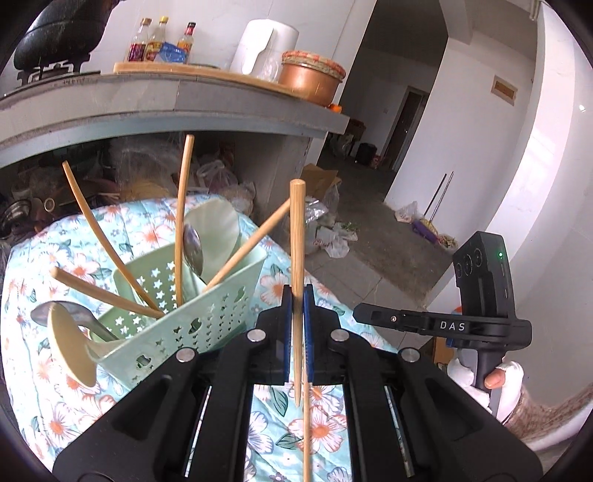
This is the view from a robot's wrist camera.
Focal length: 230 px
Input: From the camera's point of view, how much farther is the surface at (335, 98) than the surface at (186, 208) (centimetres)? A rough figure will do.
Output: 100 cm
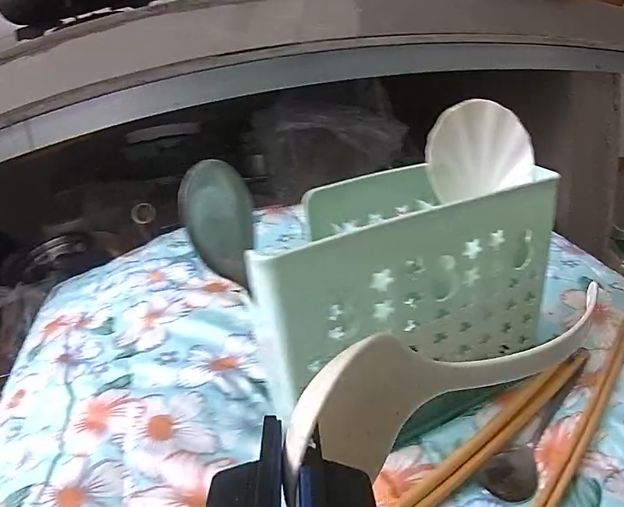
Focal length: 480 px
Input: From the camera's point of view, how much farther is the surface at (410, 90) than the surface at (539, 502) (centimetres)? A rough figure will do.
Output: 90 cm
